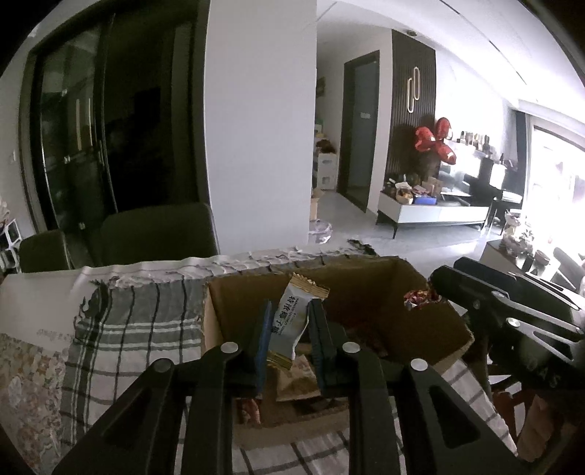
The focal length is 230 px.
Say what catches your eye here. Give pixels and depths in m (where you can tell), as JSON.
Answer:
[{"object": "checked cloth", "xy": [128, 329], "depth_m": 0.315}, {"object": "white snack packet", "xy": [296, 311], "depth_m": 0.124}, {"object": "red snack", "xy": [420, 298]}, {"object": "open cardboard box", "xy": [365, 281], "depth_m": 0.265}]

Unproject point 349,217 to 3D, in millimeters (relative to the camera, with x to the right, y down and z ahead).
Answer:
(711, -374, 2602)

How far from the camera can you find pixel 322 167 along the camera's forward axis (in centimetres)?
330.2

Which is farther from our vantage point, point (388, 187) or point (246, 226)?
point (388, 187)

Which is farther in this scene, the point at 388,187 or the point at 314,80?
the point at 388,187

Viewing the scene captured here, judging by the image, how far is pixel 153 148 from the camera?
1122mm

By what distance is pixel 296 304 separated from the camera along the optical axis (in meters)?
0.126

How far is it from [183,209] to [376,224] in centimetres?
230.4

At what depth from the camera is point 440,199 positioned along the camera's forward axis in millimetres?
2207

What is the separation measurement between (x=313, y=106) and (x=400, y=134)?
4.795 ft

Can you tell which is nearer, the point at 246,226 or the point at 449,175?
the point at 246,226

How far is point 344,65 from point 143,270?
11.660ft

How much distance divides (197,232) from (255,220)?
2.643 ft

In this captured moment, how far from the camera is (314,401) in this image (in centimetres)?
23.1

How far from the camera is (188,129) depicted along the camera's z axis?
1072 millimetres

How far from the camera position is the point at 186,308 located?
0.378m

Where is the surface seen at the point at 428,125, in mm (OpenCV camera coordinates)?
(1596, -1426, 1948)

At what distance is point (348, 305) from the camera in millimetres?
280
